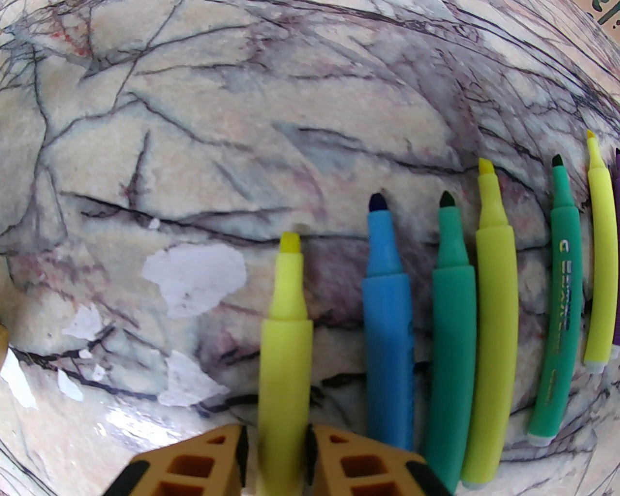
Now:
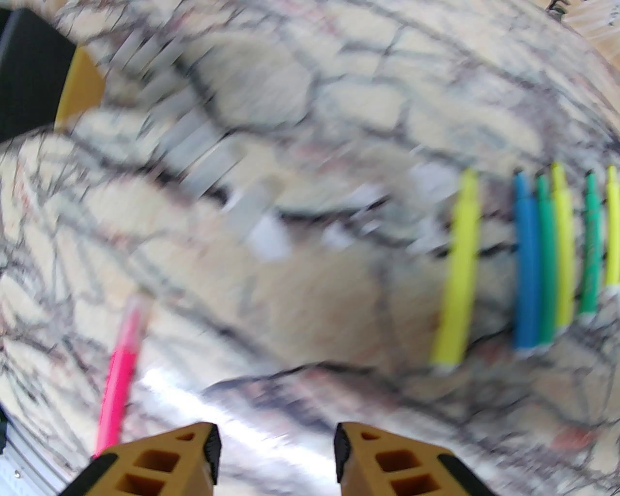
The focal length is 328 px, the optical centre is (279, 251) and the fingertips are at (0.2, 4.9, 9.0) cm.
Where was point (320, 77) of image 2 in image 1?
[46, 139]
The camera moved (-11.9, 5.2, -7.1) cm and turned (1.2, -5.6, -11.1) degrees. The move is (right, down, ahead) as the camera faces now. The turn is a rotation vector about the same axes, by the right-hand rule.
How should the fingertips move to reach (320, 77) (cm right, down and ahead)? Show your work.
Match in image 1: (46, 139)
Lens distortion: too large to triangulate
Depth ≈ 20.4 cm
Right of the camera ≈ 3.0 cm
Down from the camera ≈ -12.2 cm
From the fingertips = (right, down, depth) - fingertips = (3.0, -12.2, 20.4) - (0.2, 4.9, 9.0) = (2.8, -17.1, 11.4) cm
Would closing now pinch that exact spot? no
